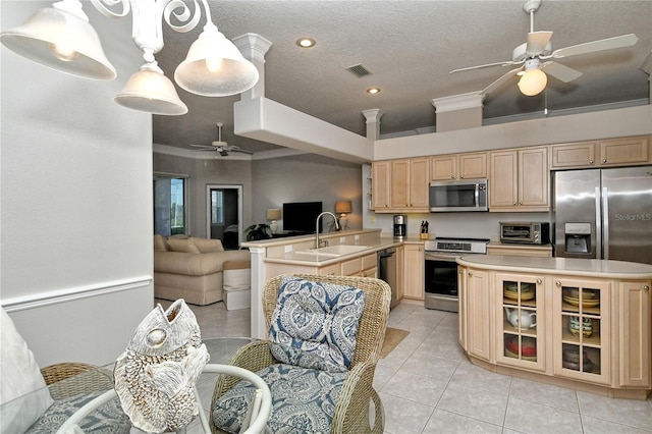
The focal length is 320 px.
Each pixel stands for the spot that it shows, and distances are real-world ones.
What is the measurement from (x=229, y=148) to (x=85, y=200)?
4603 mm

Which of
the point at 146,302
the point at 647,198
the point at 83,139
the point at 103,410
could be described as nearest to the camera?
the point at 103,410

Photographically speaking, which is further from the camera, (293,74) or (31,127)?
(293,74)

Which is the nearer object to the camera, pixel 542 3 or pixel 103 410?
pixel 103 410

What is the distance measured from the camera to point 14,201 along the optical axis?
1.72 metres

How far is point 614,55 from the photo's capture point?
325 cm

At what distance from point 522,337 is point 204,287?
13.0 ft

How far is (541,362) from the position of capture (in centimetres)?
242

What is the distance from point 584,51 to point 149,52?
292cm

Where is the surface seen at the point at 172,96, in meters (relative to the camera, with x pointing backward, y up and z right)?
(-1.56, 0.58, -0.74)

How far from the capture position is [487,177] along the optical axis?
4449mm

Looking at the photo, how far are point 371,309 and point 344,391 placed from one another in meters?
0.49

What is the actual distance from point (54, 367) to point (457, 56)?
3.89 m

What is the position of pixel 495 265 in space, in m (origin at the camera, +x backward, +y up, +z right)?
(-2.59, -0.39, 1.36)

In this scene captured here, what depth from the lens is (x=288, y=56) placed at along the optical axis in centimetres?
327

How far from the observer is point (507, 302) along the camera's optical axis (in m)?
2.56

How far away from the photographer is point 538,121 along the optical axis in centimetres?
416

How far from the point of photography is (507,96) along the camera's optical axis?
4.39 metres

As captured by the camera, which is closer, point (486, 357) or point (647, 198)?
point (486, 357)

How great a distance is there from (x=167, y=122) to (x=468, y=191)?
16.7ft

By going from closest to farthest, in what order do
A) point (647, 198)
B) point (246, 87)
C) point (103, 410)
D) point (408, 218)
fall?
point (103, 410) < point (246, 87) < point (647, 198) < point (408, 218)

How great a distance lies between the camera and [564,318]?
7.80 ft

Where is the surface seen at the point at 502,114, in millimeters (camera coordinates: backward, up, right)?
(-5184, 1638, 2828)
